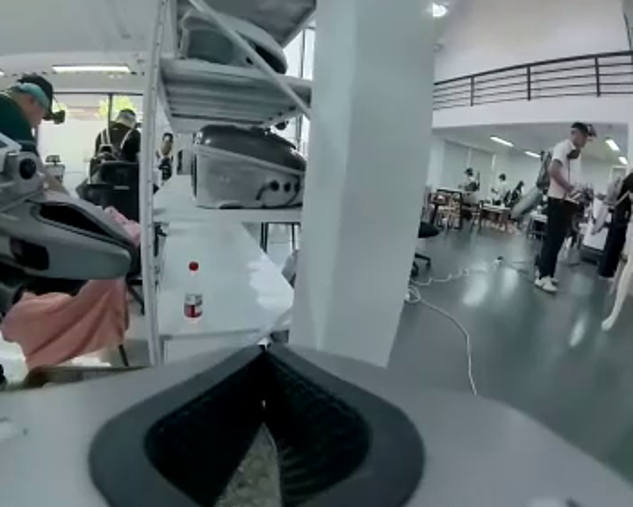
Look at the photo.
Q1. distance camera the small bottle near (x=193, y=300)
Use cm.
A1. Approx. 88.1cm.

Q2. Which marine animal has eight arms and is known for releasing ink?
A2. The octopus

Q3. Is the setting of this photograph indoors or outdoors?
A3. The setting is indoors.

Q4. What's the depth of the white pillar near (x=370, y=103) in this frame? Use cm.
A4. Approx. 55.6cm.

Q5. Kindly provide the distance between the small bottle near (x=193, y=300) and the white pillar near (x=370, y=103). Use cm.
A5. Approx. 81.2cm.

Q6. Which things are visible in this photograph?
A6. Bottle, white table, shelves, pillar, people, chairs, pink cloth, cable, railing

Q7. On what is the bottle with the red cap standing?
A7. A white table

